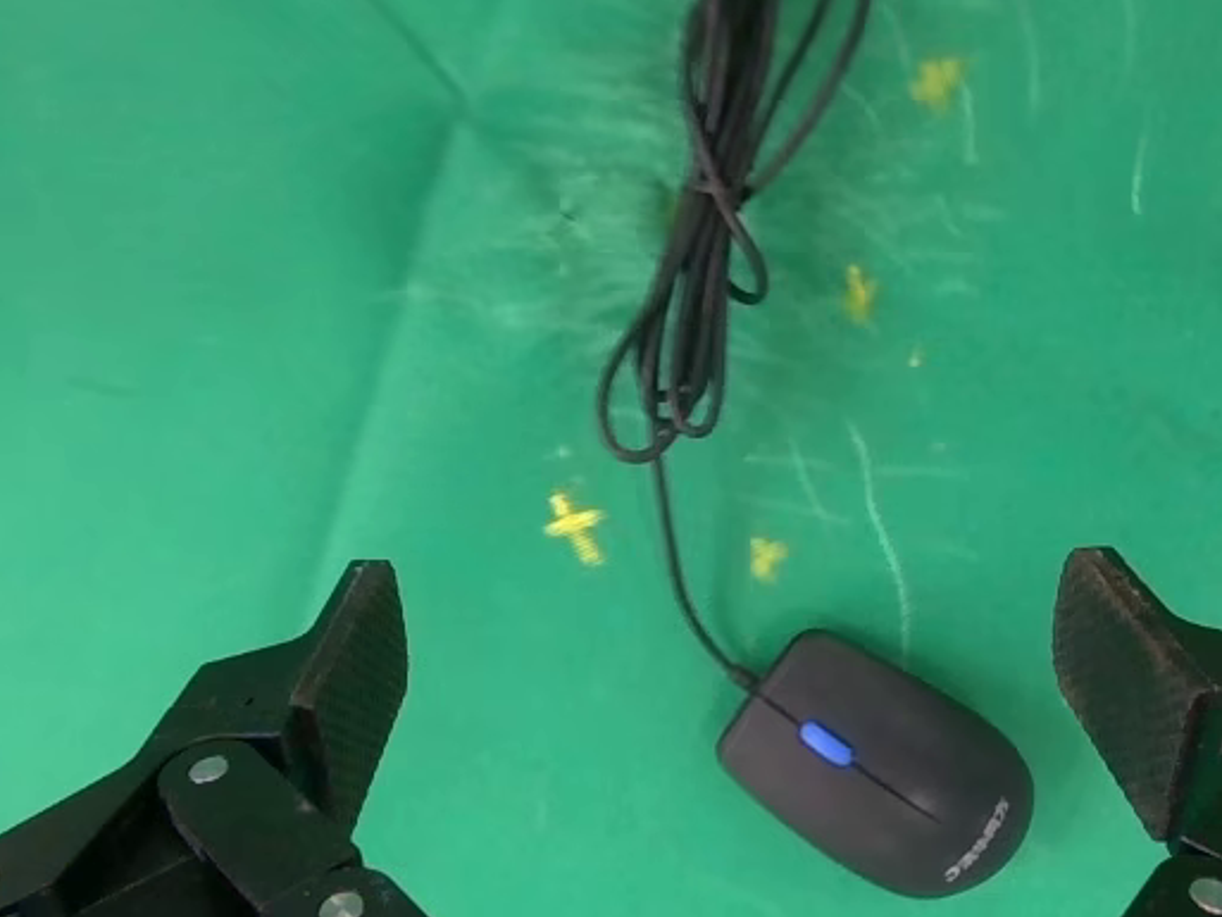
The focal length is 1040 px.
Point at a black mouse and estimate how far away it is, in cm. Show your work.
Pixel: (877, 763)
Edges: (831, 856), (930, 687)
Span in the image = sqrt((930 - 831)^2 + (856 - 687)^2) = 196 px
Actual span ≈ 5.8 cm
Depth = focal length * actual span / span in the image = 1040 * 5.8 / 196 = 30.8 cm
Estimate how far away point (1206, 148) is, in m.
0.30
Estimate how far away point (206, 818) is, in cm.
9.3
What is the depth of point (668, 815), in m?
0.31
